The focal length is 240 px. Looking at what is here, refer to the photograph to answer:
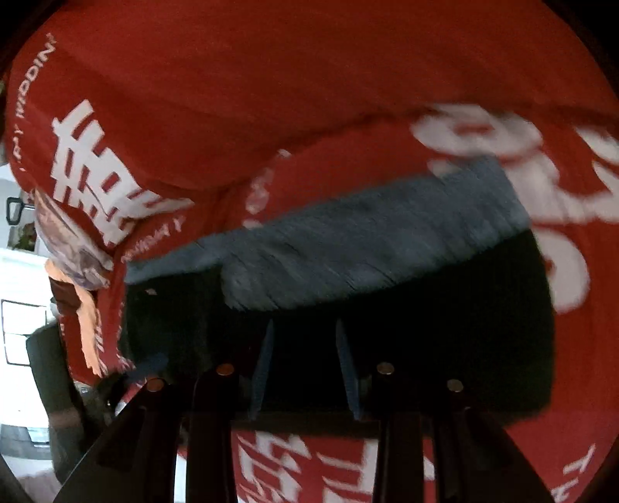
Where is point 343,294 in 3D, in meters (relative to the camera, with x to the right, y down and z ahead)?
(0.027, 0.020, 0.158)

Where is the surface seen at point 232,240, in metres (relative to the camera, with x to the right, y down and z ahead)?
(-0.068, -0.022, 0.221)

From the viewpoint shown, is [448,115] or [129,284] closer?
[448,115]

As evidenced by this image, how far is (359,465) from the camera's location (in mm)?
130

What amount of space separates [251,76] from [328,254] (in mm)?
153

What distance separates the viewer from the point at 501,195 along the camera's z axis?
0.347ft

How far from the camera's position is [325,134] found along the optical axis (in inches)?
8.83

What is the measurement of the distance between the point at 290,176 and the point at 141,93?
19.4 centimetres

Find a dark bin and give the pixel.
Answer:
(50, 387)

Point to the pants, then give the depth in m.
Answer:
(426, 333), 0.123 m

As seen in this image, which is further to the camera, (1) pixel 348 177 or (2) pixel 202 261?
(2) pixel 202 261

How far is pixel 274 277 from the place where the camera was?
19.1 centimetres

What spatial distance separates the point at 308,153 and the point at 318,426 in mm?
259

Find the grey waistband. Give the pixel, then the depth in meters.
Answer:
(348, 248), 0.161 meters

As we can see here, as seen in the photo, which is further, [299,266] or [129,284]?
[129,284]

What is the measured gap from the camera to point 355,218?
153 millimetres

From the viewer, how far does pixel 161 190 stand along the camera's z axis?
0.909ft

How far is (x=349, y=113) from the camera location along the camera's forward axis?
0.599 ft

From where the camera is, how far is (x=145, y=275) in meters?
0.319

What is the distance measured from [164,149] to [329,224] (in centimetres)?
21.3
